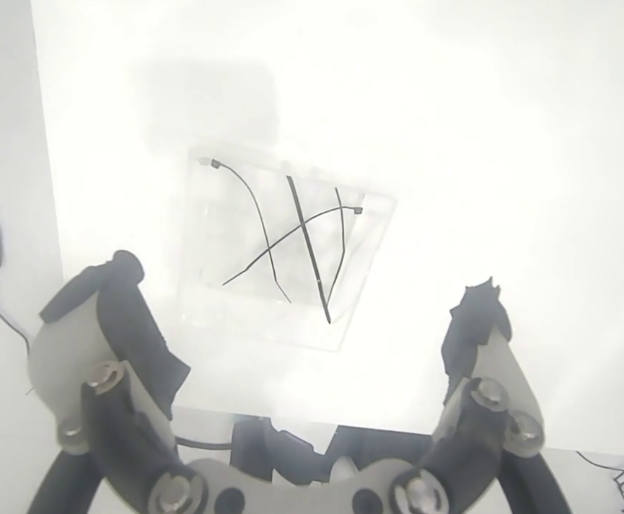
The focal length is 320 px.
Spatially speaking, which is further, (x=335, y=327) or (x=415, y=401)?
(x=415, y=401)

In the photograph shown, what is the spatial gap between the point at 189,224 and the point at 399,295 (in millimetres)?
145

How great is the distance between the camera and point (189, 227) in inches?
7.56

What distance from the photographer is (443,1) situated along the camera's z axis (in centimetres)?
16.0

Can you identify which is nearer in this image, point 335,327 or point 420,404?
point 335,327

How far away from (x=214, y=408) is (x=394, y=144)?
234mm

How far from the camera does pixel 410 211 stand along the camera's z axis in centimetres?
20.0

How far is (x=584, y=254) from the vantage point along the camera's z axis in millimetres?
220

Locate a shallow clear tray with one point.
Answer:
(279, 250)

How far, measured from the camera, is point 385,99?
0.572ft

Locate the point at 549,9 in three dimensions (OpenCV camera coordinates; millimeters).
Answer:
(112, -116, 165)

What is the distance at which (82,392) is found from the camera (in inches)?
2.82

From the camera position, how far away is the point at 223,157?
0.586 feet

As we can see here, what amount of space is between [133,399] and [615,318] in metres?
0.32

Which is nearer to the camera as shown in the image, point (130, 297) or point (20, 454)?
point (130, 297)

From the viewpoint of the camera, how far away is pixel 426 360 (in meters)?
0.25

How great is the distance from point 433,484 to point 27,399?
4.986 ft

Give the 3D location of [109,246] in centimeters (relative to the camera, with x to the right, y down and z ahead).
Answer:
(-12.4, -0.6, 19.2)
